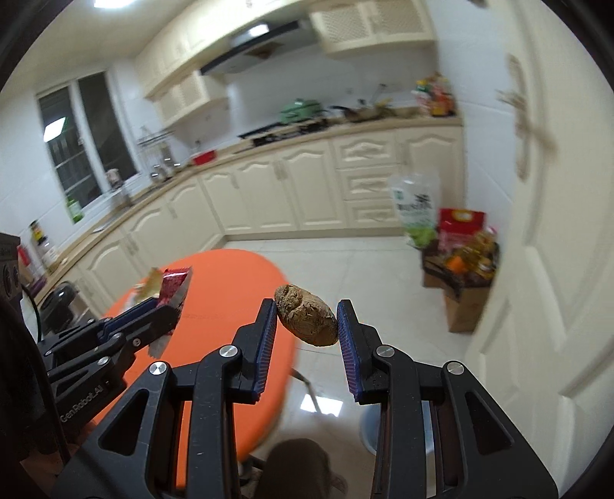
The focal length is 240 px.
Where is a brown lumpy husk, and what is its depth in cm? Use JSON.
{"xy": [307, 320], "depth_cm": 11.1}
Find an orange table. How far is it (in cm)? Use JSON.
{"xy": [230, 291], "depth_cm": 40.2}
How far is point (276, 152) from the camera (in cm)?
144.3
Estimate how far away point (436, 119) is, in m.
0.981
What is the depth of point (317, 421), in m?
0.715
